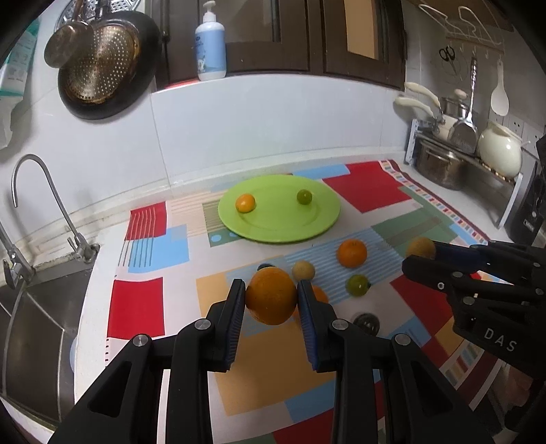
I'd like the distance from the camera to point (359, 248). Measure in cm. ~26.0 centimeters
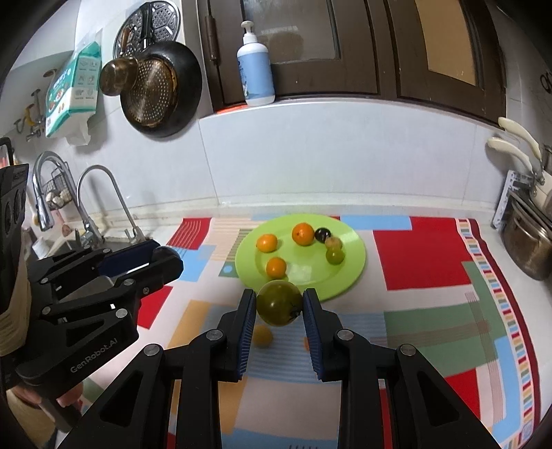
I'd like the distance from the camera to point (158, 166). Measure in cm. ~44.5 centimeters
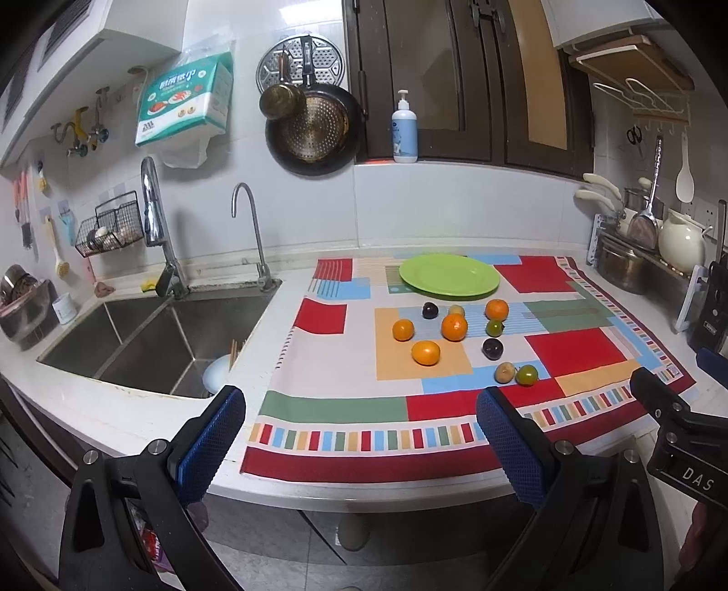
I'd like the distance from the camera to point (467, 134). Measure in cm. ~58.9 centimeters
